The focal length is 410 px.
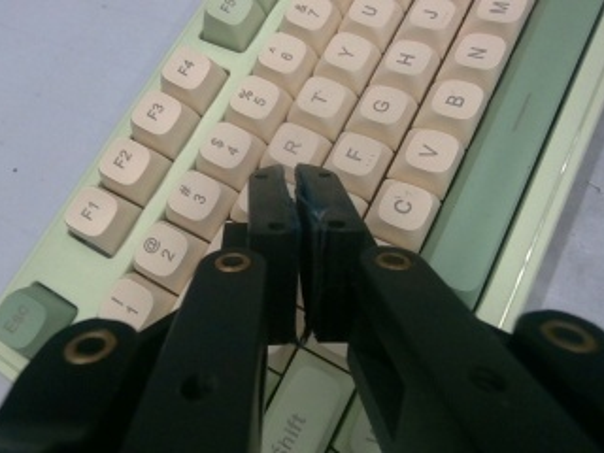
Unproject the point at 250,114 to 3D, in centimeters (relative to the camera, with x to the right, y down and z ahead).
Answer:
(-1.7, -3.6, 12.9)

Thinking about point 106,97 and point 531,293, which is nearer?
point 531,293

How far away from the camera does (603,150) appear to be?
0.146 m

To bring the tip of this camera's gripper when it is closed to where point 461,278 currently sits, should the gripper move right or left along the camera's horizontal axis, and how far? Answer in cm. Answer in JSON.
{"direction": "right", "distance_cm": 4.5}

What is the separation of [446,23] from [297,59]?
4.9 centimetres

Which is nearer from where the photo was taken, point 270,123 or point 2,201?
point 270,123

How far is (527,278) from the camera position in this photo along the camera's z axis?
0.383 ft

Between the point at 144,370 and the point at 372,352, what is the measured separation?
0.136ft

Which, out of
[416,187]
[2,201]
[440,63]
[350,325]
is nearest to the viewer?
[350,325]

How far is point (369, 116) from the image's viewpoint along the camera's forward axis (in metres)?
0.128

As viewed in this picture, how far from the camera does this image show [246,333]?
60 mm

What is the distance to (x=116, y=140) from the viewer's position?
0.127 meters

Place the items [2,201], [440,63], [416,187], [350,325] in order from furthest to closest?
1. [2,201]
2. [440,63]
3. [416,187]
4. [350,325]

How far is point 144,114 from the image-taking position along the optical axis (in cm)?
13.0

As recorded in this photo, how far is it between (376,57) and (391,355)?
106mm

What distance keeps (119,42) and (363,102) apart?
0.141m

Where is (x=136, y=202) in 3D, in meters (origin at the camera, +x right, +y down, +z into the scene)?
(-0.054, -0.008, 0.129)

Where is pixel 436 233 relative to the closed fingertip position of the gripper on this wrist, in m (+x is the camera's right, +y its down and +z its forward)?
(0.041, 0.006, 0.009)

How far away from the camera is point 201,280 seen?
0.072 meters

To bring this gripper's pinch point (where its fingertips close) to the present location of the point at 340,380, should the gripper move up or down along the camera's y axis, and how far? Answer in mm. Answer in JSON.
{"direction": "down", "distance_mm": 44}

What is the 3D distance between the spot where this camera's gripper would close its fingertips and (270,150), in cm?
2.8

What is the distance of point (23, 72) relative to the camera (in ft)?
0.663

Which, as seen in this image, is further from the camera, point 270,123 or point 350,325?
point 270,123

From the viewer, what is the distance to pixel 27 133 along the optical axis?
0.188m

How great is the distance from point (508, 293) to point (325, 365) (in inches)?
2.09

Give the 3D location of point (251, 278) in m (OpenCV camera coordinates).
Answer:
(-0.009, 0.009, 0.073)
